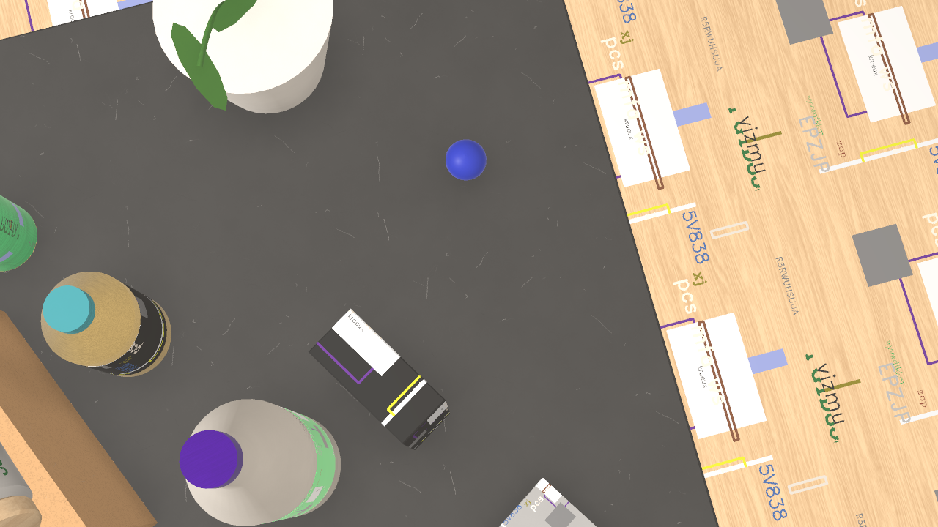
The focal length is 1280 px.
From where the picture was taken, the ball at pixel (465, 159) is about 96.3 centimetres away.
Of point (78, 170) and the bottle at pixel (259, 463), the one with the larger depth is point (78, 170).
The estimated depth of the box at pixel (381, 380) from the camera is 79.6 centimetres.
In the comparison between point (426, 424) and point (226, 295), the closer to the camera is point (426, 424).
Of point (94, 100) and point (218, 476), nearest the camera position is point (218, 476).
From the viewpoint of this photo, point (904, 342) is 187.3 centimetres away.
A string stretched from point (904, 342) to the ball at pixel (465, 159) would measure 112.9 centimetres.
